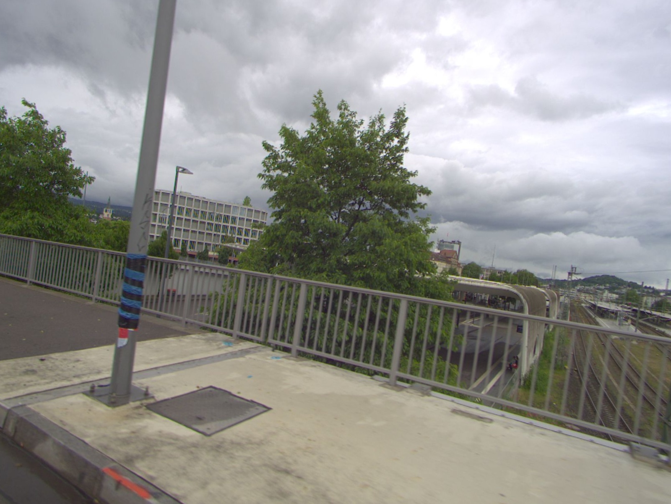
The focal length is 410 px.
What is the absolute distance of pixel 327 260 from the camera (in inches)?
399

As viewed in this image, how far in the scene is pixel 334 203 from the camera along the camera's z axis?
35.3 ft

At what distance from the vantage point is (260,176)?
1020cm

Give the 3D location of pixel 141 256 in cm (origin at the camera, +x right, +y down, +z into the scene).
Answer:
(-156, 4, 327)

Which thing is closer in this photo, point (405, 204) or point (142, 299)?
point (142, 299)

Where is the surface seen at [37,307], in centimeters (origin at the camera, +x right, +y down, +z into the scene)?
(-500, 89, 669)

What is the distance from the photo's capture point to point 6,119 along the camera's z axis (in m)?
12.1

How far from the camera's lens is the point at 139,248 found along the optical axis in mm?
3256

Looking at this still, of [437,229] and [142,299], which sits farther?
[437,229]

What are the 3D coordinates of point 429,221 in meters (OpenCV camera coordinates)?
(3.03, -0.93, 13.53)

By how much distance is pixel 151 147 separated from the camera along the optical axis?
10.7 feet

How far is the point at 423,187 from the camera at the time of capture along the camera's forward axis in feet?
33.4

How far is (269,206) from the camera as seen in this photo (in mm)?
10711

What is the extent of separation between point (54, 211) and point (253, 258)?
7.00 m

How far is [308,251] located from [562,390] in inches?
1319

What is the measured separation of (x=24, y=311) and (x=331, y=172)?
7.05m

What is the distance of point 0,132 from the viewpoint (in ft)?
36.9

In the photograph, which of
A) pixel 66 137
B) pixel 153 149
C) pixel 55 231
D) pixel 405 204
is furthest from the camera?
pixel 66 137

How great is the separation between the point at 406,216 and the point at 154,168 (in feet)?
27.1

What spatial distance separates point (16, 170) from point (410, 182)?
1121 cm

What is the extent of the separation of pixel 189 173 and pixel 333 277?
662 cm

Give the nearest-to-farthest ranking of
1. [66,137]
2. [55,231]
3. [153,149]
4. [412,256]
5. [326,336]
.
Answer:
[153,149] < [326,336] < [412,256] < [55,231] < [66,137]

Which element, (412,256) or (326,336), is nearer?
(326,336)
